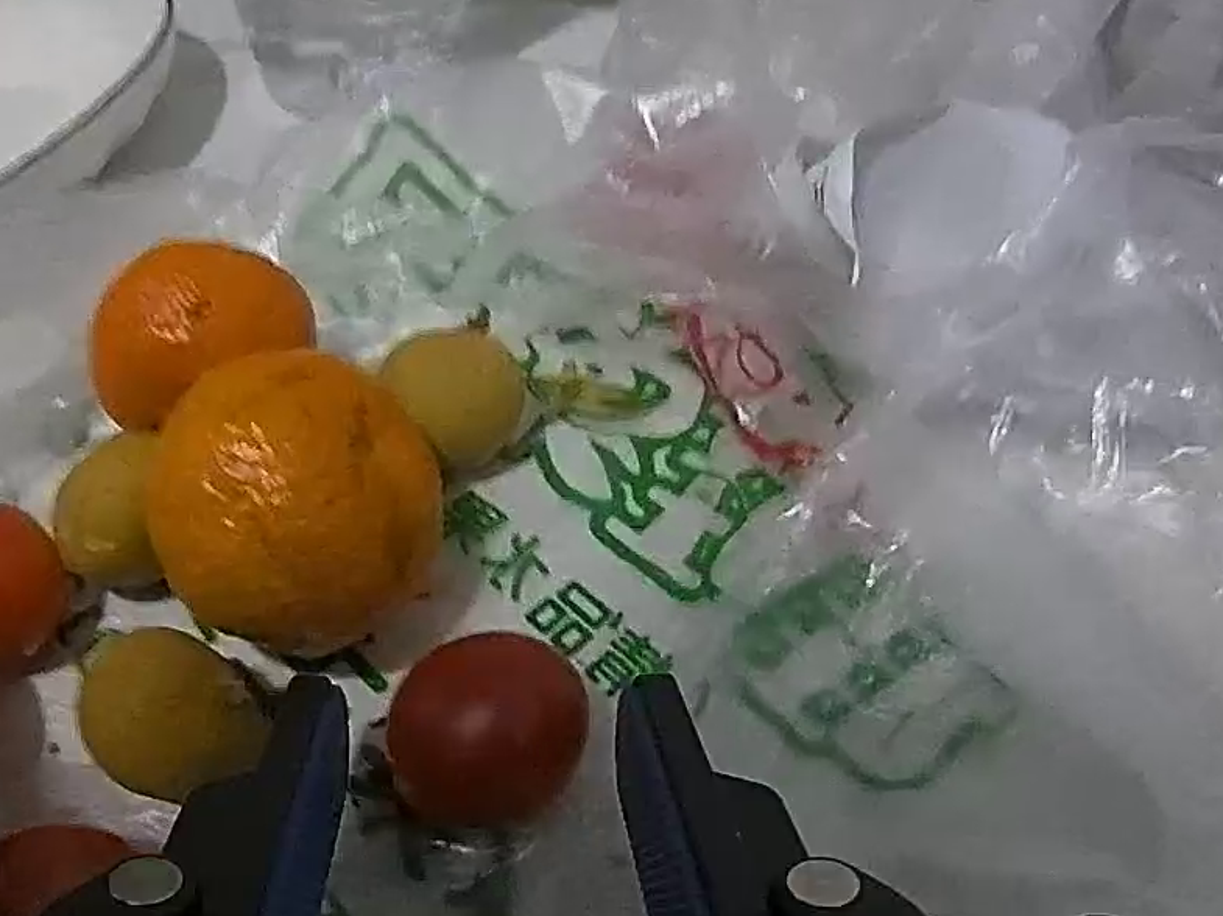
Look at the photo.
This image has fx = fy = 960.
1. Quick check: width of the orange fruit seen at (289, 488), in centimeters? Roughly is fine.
4
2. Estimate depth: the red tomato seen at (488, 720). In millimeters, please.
114
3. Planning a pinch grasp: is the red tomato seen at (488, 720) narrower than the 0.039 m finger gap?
yes
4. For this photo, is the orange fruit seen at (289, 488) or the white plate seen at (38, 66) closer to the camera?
orange fruit
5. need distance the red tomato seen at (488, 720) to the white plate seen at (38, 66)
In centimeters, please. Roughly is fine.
27
